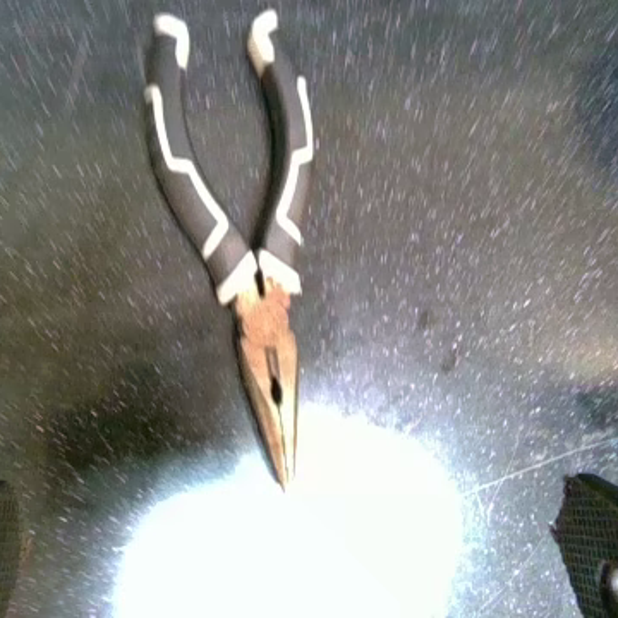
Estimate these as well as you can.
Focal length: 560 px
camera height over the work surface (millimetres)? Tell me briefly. It's 198mm up.
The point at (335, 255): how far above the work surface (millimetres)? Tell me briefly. Its height is 0mm.
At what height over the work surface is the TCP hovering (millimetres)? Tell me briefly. The tips are 102mm up.
